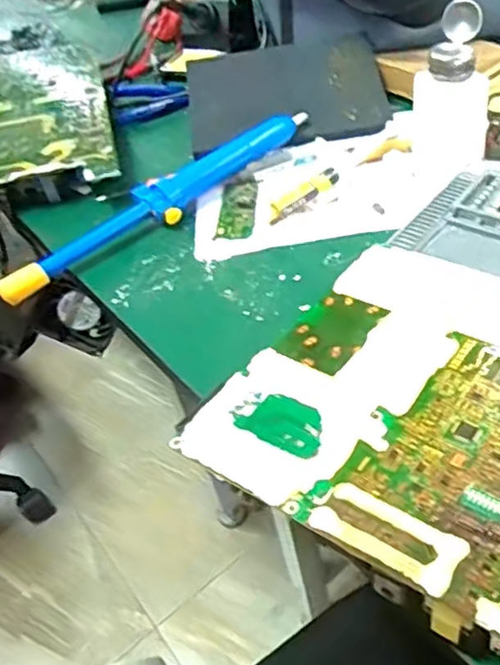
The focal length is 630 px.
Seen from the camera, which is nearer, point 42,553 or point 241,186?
point 241,186

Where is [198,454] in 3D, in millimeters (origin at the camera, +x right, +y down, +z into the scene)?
(-25, 62, 329)

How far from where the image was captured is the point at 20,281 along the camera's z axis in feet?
1.647

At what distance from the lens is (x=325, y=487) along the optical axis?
0.979 feet

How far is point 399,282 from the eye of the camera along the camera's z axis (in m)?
0.400

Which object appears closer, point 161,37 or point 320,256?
point 320,256

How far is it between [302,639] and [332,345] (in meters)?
0.309

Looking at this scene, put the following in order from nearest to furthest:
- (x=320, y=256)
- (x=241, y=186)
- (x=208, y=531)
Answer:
(x=320, y=256), (x=241, y=186), (x=208, y=531)

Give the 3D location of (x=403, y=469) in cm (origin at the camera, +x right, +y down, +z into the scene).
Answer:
(7.5, 6.6, 29.6)

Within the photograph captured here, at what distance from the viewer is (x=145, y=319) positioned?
49.4 centimetres

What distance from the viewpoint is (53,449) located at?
161.4 cm

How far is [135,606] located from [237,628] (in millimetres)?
183

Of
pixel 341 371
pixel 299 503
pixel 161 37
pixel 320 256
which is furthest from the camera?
pixel 161 37

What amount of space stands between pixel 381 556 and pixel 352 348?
132 millimetres

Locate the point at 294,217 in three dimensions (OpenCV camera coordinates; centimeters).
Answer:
(4.1, -10.1, 54.4)

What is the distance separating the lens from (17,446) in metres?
1.550

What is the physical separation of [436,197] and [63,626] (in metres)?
1.032

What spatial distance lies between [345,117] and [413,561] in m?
0.510

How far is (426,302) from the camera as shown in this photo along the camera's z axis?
38.2 cm

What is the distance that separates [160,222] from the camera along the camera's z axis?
1.863 ft

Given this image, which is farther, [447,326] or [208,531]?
[208,531]

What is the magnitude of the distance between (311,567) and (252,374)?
0.608 meters

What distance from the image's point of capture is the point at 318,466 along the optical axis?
30.9 centimetres
